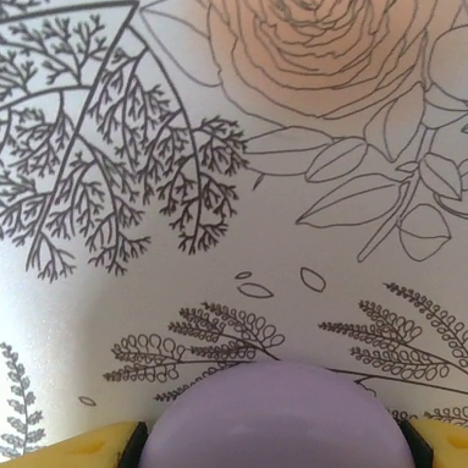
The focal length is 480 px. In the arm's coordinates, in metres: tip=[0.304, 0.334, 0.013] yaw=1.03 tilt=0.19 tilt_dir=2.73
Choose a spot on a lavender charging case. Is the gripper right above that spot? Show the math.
Lavender charging case: pixel (277, 458)
Going straight down, the gripper lands at: (274, 444)
Gap right in the image ≈ 0.001 m
Gap up in the image ≈ 0.008 m (measured in the arm's xy plane; from this camera angle, the point appears below the landing spot)
Image right, in the arm's axes = (cos(yaw), sin(yaw)) = (cos(1.03), sin(1.03)) = (0.515, 0.857)
Image up, in the arm's axes = (-sin(yaw), cos(yaw)) = (-0.857, 0.515)
Move = gap right * image right + gap up * image up = 0.001 * (0.515, 0.857) + 0.008 * (-0.857, 0.515) = (-0.006, 0.005) m
Target = tip + move = (0.304, 0.334) + (-0.006, 0.005) = (0.298, 0.339) m
Length of the move = sqrt((-0.006)^2 + 0.005^2) = 0.008 m
Lined up (within 0.02 m)? 0.008 < 0.02, so yes
